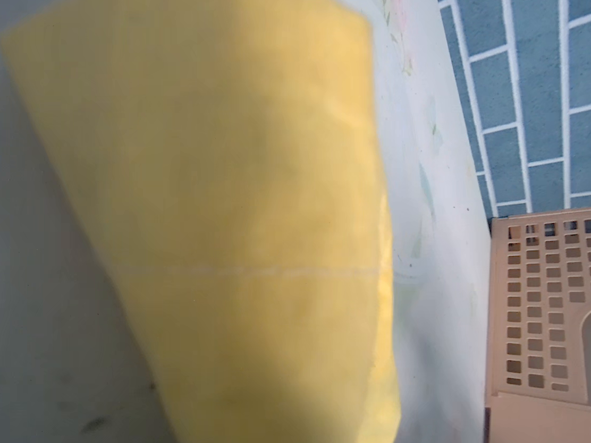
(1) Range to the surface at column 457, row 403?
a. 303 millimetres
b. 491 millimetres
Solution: a. 303 millimetres
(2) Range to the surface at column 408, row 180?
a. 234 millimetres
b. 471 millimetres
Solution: a. 234 millimetres
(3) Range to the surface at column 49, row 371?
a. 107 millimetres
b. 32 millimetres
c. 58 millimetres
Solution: c. 58 millimetres
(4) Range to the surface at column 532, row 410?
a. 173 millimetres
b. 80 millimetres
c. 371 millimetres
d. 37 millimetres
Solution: c. 371 millimetres
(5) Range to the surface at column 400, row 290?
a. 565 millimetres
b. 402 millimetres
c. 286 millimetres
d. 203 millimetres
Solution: d. 203 millimetres
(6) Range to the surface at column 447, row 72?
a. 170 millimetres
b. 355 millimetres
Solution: b. 355 millimetres
